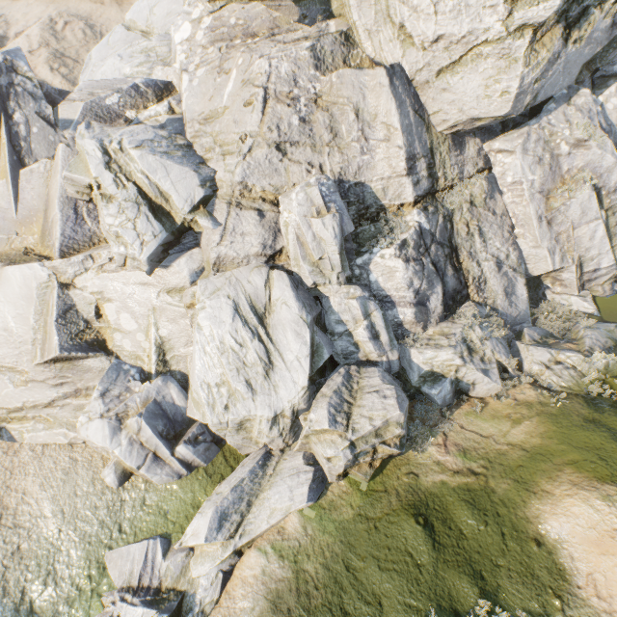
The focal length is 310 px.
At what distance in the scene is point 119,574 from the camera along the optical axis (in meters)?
9.76

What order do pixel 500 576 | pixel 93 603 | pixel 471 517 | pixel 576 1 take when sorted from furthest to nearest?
pixel 576 1 → pixel 93 603 → pixel 471 517 → pixel 500 576

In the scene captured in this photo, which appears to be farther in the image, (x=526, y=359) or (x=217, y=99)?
(x=217, y=99)

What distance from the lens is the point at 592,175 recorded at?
12656mm

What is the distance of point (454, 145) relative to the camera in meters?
13.1

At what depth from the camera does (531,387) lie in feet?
36.8

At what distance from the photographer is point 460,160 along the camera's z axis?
1314cm

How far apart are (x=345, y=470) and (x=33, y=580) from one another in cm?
1048

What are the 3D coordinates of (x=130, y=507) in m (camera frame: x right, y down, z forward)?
(-6.31, 7.06, 10.95)

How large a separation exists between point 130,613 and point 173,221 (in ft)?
42.0

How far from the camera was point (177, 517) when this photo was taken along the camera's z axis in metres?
10.7

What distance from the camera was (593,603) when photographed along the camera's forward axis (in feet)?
23.3

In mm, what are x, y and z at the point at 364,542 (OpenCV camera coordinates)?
(1635, 6779, 8945)

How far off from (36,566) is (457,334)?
16.4 m

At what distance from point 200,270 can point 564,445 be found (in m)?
13.9

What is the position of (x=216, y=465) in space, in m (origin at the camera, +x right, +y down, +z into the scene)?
(-3.49, 5.94, 11.70)

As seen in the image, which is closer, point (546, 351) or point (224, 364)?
point (224, 364)

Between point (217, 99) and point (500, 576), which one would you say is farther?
point (217, 99)

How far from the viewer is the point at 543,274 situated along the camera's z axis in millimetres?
14422

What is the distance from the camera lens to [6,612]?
9.30 metres

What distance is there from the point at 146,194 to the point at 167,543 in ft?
40.7

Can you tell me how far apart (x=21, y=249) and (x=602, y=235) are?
24.4 m

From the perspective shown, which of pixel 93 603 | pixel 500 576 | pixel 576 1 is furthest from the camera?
pixel 576 1
